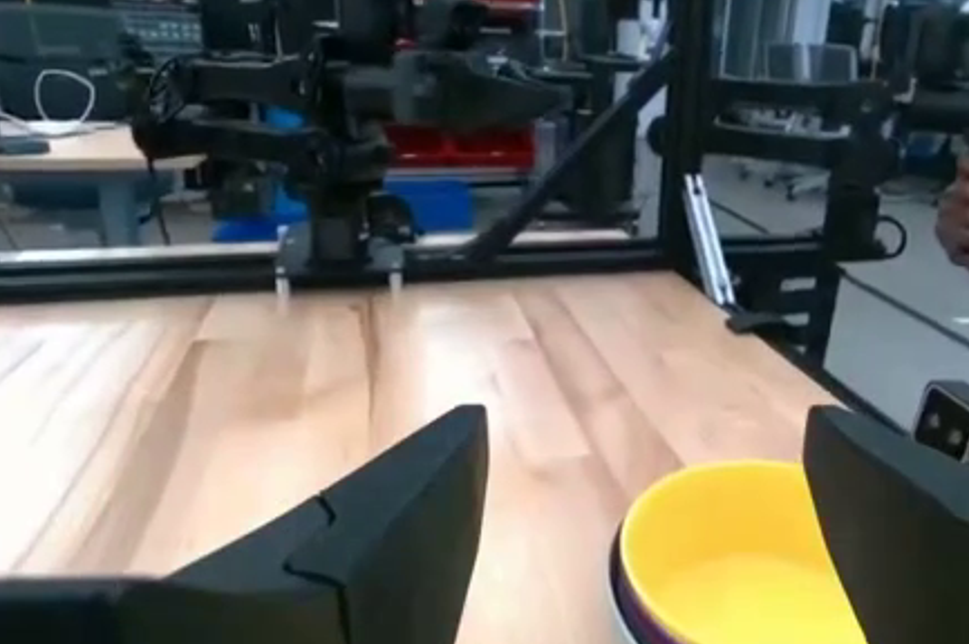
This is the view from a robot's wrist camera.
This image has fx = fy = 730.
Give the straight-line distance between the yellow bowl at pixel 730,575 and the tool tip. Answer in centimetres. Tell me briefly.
22.4 centimeters.
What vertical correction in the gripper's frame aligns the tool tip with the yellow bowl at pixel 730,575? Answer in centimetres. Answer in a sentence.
You'd move 15.3 centimeters down.
